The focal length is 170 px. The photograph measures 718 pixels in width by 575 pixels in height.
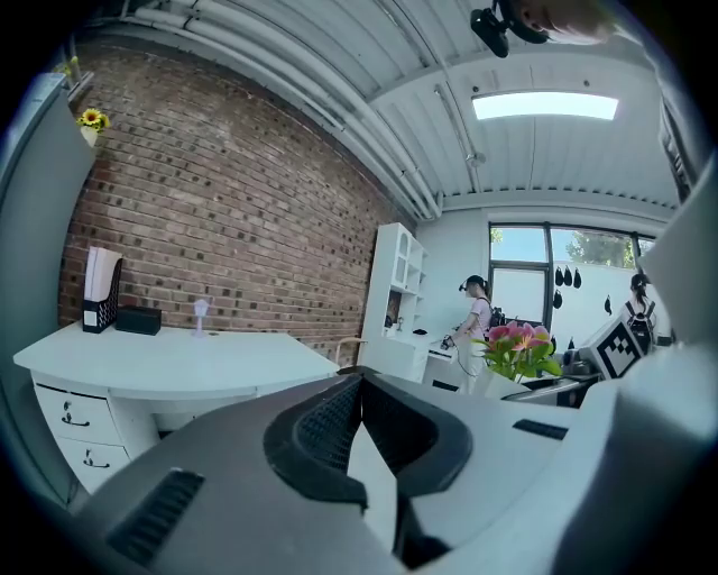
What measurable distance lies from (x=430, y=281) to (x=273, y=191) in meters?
2.308

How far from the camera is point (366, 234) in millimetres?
1785

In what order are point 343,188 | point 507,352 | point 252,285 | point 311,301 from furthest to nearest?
point 343,188 > point 311,301 > point 252,285 > point 507,352

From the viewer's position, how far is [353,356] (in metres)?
1.748

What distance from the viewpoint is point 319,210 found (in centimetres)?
131.1

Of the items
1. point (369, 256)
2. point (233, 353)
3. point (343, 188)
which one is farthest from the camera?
point (369, 256)

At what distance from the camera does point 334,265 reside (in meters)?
1.488

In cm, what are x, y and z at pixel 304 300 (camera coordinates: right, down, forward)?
(-42.6, 10.2, 127.7)

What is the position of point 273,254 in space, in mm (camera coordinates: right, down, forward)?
(-583, -224, 1060)

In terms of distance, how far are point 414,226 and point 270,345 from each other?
2.789 m

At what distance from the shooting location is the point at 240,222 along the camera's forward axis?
2.872 ft

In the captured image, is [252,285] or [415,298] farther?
[415,298]

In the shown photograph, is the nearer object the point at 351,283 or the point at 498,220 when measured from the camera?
the point at 351,283

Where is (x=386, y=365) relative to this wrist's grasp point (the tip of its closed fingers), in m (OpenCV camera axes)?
(0.246, 0.680, 1.379)

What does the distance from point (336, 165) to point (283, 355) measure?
1.625 m

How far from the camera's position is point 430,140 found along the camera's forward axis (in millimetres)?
1537

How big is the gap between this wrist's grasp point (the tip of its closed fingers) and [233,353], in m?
0.799

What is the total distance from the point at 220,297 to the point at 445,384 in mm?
2749

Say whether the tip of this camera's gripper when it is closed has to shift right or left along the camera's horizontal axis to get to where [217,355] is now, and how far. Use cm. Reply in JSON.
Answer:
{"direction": "left", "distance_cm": 59.6}

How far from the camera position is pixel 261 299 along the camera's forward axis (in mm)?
1023

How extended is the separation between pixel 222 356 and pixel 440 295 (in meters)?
2.519

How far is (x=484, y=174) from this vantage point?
5.865 feet

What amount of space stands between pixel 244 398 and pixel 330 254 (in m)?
1.206

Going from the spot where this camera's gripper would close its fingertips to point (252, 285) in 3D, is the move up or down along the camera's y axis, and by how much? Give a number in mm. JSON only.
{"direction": "up", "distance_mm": 63}

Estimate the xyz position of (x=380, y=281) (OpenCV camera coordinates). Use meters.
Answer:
(0.218, -0.062, 1.701)

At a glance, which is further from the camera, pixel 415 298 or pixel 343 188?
pixel 415 298

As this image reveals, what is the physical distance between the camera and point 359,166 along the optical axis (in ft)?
5.374
